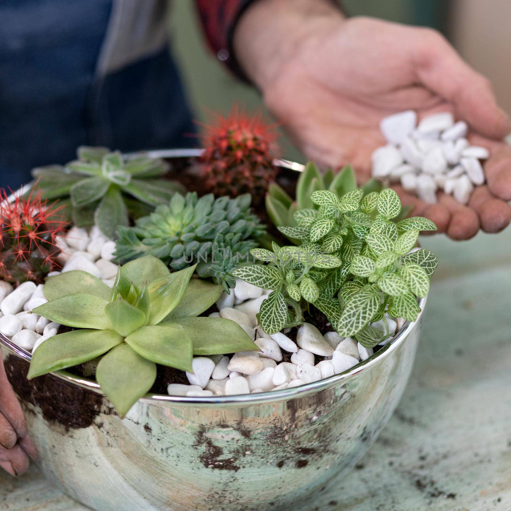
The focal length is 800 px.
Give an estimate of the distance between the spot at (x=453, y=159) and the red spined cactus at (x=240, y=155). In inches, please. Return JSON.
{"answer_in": 5.8}
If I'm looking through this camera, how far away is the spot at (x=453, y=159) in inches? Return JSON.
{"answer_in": 21.1}
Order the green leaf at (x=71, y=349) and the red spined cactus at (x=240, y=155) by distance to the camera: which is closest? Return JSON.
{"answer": "green leaf"}
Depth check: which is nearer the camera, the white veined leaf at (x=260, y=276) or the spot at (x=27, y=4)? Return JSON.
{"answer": "white veined leaf at (x=260, y=276)"}
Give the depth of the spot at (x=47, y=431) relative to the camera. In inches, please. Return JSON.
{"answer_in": 15.3}
